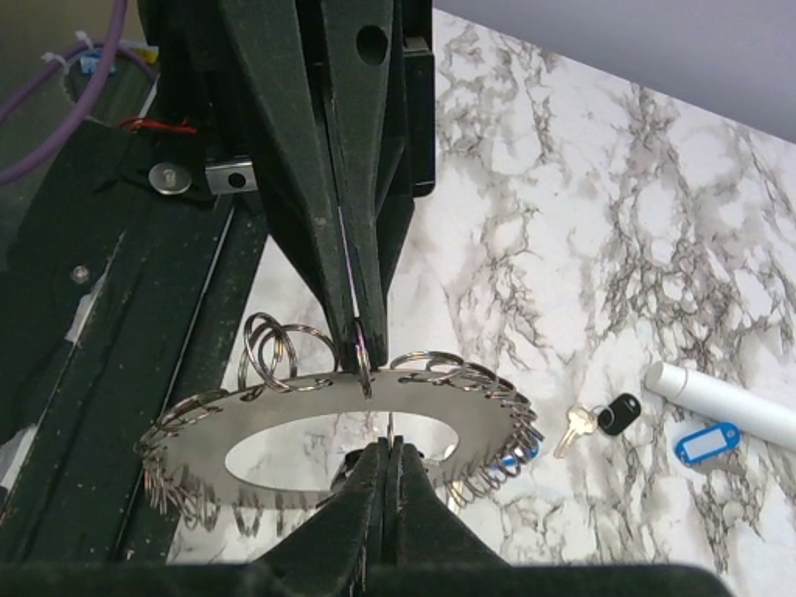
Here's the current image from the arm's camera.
the black-framed plastic key tag offset from gripper (L/R) (centimetres; count right as positive): +16.9
forward reach from the fingertips to the black-framed plastic key tag (centimetres): 20.6
